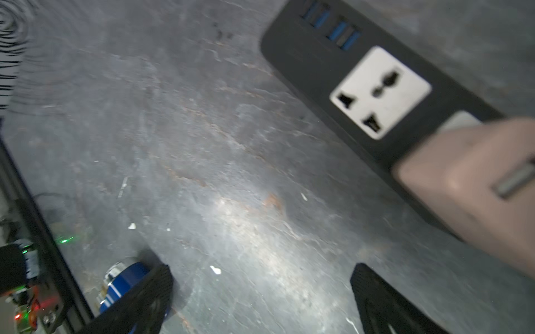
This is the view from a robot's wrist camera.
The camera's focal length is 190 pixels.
The gap from the gripper tips to the black power strip at (318, 38) is around 12.6 centimetres.
